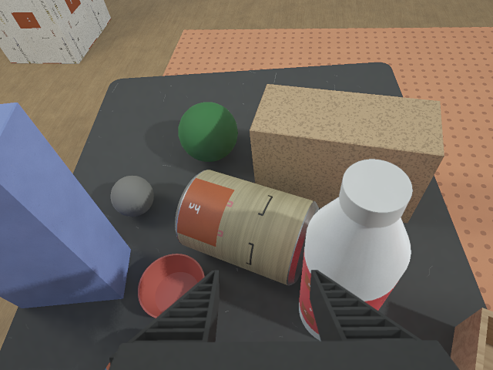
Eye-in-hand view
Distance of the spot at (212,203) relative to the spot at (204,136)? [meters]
~0.101 meters
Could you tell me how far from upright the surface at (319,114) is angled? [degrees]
~90°
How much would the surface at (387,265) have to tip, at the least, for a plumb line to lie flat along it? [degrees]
~24°
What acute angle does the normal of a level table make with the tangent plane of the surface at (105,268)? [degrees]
~0°
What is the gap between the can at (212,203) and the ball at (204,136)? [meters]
~0.038 meters
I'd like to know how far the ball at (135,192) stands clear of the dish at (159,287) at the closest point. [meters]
~0.062 meters
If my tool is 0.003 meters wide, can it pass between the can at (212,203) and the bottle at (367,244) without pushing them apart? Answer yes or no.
Yes
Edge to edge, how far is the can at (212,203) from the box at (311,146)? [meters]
~0.017 meters
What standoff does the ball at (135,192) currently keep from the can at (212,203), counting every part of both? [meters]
~0.055 meters
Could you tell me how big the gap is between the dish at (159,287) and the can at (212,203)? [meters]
~0.007 meters
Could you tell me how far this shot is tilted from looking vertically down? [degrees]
~37°
